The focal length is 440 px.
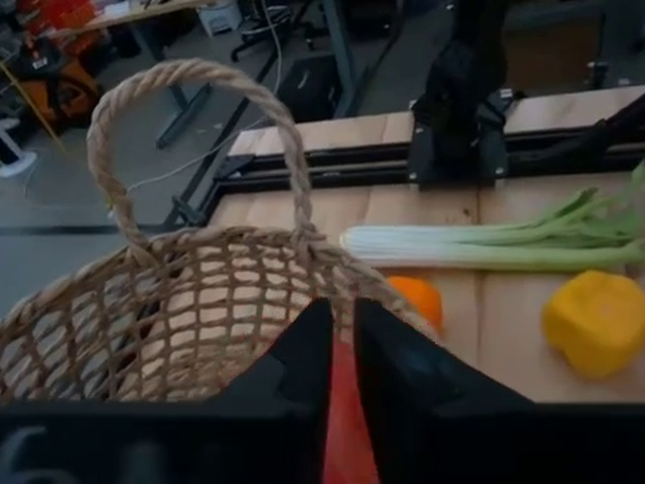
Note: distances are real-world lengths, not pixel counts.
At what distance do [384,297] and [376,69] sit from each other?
262.1cm

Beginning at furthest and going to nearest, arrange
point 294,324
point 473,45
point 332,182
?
point 332,182 → point 473,45 → point 294,324

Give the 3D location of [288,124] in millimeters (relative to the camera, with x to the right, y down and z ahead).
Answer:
(-20, -68, 251)

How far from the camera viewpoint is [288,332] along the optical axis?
0.273 feet

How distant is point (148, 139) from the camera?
9.573 feet

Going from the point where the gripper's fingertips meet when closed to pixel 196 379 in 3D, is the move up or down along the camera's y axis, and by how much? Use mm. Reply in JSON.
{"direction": "down", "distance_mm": 106}

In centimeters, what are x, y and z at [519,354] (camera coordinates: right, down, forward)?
(18.3, 10.5, 40.8)

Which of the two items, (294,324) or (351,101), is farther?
(351,101)

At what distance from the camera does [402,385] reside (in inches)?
2.76

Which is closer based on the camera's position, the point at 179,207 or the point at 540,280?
the point at 540,280

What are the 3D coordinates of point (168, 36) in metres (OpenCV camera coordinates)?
(-1.415, -1.883, 3.947)

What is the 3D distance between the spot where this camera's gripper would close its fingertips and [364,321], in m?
0.018

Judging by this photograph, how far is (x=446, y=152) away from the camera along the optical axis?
56.2 centimetres

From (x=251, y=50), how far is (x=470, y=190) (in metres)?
3.252

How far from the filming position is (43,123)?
325.6cm

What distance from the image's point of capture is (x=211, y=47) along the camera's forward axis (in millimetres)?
3653

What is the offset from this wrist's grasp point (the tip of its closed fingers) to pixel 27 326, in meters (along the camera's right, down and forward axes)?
(-0.180, 0.029, 0.138)

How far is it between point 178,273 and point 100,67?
4.045 m

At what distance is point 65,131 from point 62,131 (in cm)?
2.3

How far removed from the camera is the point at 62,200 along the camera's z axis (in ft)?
8.832

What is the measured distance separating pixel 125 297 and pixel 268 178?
402 mm

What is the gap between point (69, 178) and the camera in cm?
288.9

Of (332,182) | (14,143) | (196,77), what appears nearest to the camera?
(196,77)

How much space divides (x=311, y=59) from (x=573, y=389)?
2432 millimetres

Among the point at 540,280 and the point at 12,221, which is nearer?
the point at 540,280

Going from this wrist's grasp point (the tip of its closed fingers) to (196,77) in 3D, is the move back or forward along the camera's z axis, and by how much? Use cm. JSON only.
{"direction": "forward", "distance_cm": 13.0}

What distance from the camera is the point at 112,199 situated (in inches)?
9.90
